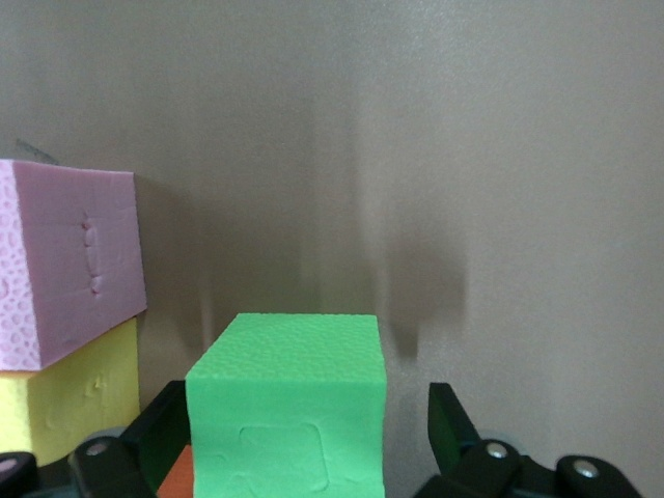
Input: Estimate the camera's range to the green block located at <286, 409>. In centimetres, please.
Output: Approximately 11.6 centimetres.
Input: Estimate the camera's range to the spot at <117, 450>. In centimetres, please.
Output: Approximately 10.4 centimetres.
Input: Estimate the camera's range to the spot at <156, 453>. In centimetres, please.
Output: Approximately 12.2 centimetres.
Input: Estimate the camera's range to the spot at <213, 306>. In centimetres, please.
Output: Approximately 17.5 centimetres.
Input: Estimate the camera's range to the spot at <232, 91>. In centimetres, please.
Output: Approximately 16.0 centimetres.
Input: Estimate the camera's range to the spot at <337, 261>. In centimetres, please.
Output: Approximately 16.9 centimetres.
